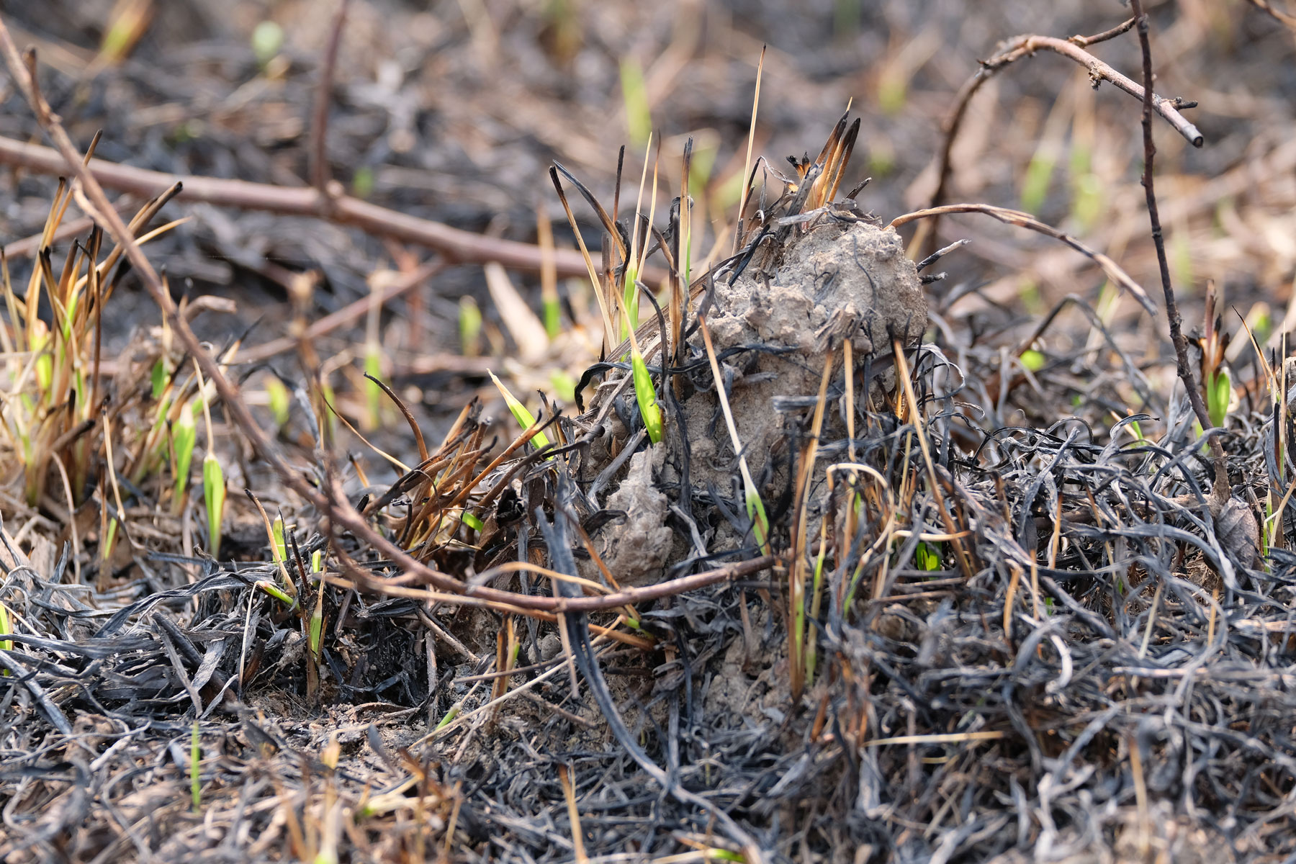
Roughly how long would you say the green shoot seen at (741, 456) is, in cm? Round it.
~6 cm
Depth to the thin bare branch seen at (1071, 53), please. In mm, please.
~404 mm
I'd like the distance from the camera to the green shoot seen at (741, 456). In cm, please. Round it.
~36 cm
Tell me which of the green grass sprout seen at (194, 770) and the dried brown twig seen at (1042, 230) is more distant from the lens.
The dried brown twig
